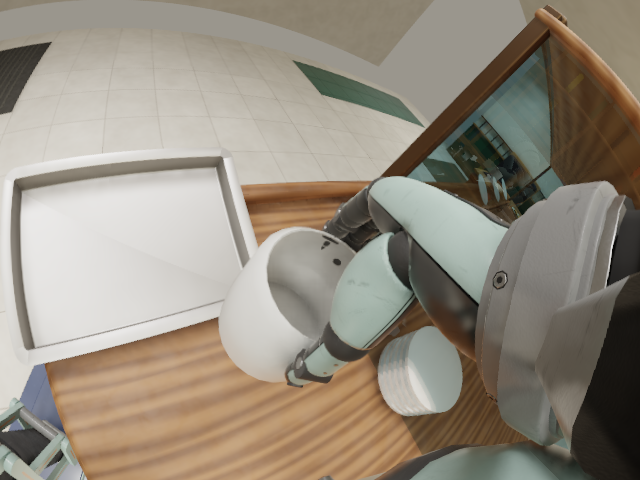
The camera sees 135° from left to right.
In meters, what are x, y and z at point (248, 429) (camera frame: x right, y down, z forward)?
(-0.131, 0.346, 0.402)

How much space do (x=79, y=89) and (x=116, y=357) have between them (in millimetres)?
2799

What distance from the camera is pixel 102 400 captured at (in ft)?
0.963

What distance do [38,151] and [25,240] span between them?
186.7 cm

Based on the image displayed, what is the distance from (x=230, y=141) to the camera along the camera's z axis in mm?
2228

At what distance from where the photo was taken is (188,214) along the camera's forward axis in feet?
1.716

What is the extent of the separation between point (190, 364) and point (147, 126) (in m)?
2.188

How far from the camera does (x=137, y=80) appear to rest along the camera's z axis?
2.013m

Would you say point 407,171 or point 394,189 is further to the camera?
point 407,171

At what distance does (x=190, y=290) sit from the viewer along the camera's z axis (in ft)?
1.572

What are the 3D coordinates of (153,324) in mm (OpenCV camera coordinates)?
(-276, 140, 379)

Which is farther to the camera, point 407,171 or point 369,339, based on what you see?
point 407,171

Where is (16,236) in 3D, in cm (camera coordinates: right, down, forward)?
(-54.5, -0.6, 26.7)

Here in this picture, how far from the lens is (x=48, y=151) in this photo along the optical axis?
3.946ft

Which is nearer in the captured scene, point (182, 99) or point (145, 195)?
point (145, 195)

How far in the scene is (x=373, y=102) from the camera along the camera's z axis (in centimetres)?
498.2

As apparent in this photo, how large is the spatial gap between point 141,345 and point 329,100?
4227mm

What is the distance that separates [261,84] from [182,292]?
3.422 meters

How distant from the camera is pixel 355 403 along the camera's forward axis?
1.759 ft

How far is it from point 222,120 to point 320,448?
262.8 cm

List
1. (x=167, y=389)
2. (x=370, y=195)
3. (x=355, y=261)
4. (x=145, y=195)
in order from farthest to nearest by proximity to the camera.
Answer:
1. (x=145, y=195)
2. (x=167, y=389)
3. (x=370, y=195)
4. (x=355, y=261)

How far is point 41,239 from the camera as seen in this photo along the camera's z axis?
31.3cm

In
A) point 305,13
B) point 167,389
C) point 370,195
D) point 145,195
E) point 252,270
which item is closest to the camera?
point 370,195
